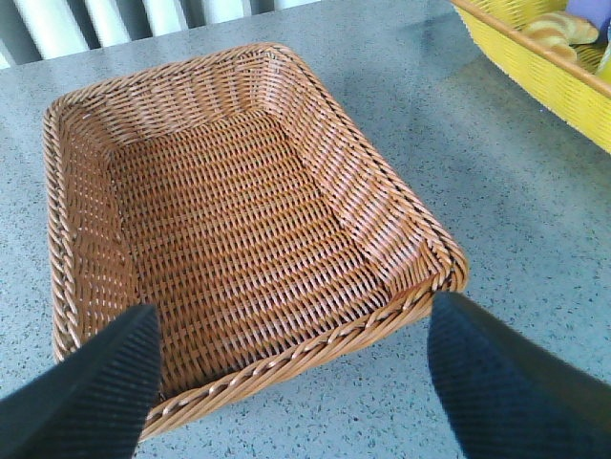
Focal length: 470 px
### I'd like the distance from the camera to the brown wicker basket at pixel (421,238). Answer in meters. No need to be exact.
Around 0.31 m.

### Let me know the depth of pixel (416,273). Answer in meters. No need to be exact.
Around 0.31 m.

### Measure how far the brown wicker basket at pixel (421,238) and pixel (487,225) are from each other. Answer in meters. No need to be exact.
I'd say 0.11 m.

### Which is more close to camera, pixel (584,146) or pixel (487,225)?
Pixel (487,225) is closer to the camera.

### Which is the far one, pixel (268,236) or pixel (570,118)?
Pixel (570,118) is deeper.

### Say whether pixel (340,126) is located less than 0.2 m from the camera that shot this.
no

